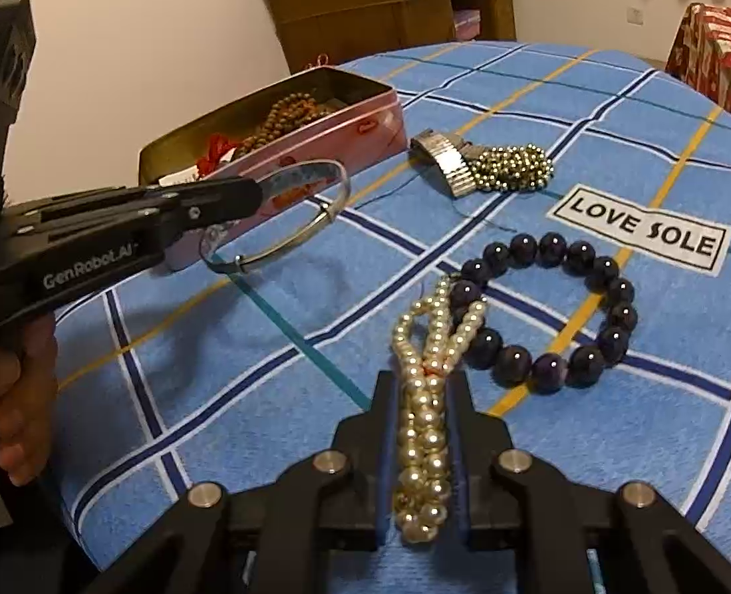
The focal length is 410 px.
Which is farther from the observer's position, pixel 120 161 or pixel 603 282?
pixel 120 161

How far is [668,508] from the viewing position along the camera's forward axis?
0.053 metres

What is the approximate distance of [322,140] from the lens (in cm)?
25.2

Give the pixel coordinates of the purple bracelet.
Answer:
(552, 312)

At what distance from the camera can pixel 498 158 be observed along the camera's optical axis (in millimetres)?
231

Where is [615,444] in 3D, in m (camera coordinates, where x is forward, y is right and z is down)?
(0.105, 0.077, 0.048)

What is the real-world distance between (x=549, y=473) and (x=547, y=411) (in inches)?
2.34

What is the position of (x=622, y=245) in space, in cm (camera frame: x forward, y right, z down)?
(16.7, 12.3, -2.4)

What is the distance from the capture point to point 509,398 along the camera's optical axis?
13.6 cm

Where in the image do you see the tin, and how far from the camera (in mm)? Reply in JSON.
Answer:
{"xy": [362, 126], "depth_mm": 260}

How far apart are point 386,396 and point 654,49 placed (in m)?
2.329

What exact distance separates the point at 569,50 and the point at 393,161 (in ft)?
0.903

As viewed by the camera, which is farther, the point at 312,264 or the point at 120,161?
the point at 120,161

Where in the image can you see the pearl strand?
(429, 398)

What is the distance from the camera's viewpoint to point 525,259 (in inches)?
6.98

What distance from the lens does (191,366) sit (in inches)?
7.25

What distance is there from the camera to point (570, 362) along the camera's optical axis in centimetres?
13.2

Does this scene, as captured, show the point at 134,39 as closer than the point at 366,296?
No

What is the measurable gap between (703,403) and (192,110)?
4.713ft

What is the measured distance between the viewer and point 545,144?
24.2 centimetres
